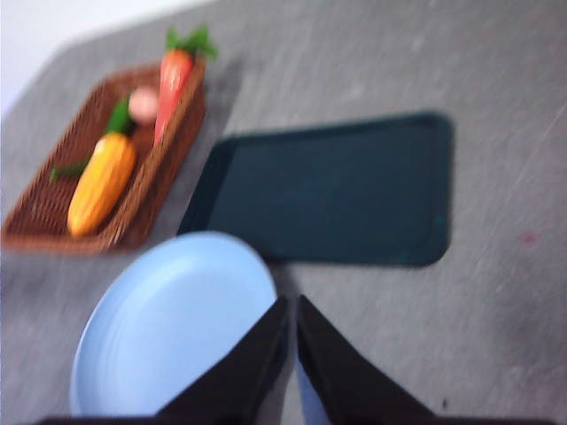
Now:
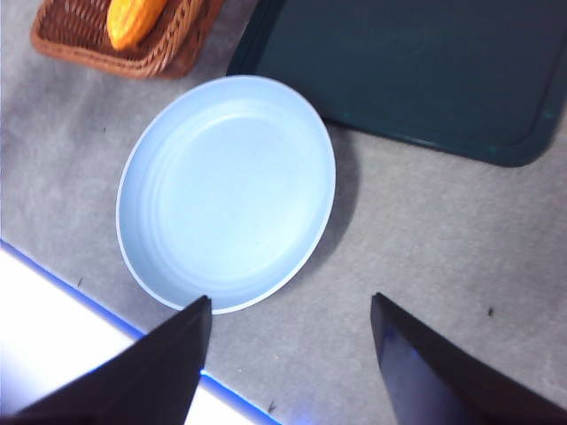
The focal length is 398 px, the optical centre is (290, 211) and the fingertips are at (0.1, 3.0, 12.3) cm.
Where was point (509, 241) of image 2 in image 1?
[442, 332]
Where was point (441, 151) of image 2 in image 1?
[365, 265]
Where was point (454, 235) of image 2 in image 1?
[393, 336]
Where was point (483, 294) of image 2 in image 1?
[433, 388]
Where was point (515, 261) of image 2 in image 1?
[452, 349]
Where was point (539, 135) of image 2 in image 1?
[438, 236]
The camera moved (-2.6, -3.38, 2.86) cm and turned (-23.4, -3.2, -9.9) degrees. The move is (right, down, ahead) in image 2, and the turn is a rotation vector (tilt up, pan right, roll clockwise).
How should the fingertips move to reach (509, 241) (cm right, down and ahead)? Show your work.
Same point in image 1: (442, 332)
Lens distortion: small
Corrected for the turn = (442, 332) rotated by (23.4, 3.2, 9.9) degrees = (451, 193)
Parallax in x = 451 - 509 = -58 px
Pixels from centre = 451 - 290 = 161 px
Depth = (focal length · move right - pixels from centre · move ahead) / parallax = (398 · (-2.6) - 161 · 2.86) / (-58) = (-1034.8 - 460.46) / (-58) = -1495.26 / (-58) = 25.8 cm
Right of the camera = (x - centre x) · depth / focal length = (509 - 290) · 25.8 / 398 = 14.2 cm
Down from the camera = (y - centre y) · depth / focal length = (241 - 211) · 25.8 / 398 = 1.9 cm
Offset = (right, down, depth) - fingertips = (14.2, 1.9, 25.8) - (0.1, 3.0, 12.3) = (14.1, -1.1, 13.5) cm
Between the fingers? no
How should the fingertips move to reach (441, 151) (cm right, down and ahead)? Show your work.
Same point in image 1: (365, 265)
Lens distortion: small
Corrected for the turn = (365, 265) rotated by (23.4, 3.2, 9.9) degrees = (394, 115)
Parallax in x = 394 - 441 = -47 px
Pixels from centre = 394 - 290 = 104 px
Depth = (focal length · move right - pixels from centre · move ahead) / parallax = (398 · (-2.6) - 104 · 2.86) / (-47) = (-1034.8 - 297.44) / (-47) = -1332.24 / (-47) = 28.3 cm
Right of the camera = (x - centre x) · depth / focal length = (441 - 290) · 28.3 / 398 = 10.7 cm
Down from the camera = (y - centre y) · depth / focal length = (151 - 211) · 28.3 / 398 = -4.3 cm
Offset = (right, down, depth) - fingertips = (10.7, -4.3, 28.3) - (0.1, 3.0, 12.3) = (10.6, -7.3, 16.0) cm
Between the fingers? no
